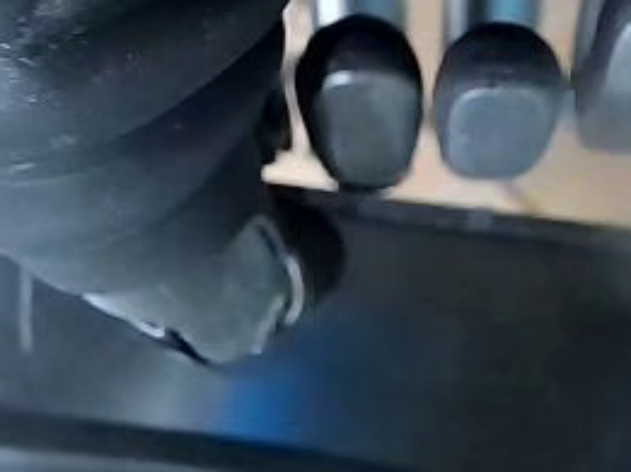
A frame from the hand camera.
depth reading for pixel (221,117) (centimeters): 7.6
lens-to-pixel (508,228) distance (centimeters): 13.7
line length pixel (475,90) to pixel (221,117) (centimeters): 4.5
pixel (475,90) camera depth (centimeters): 10.5
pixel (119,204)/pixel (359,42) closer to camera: pixel (119,204)
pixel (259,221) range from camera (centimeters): 10.2
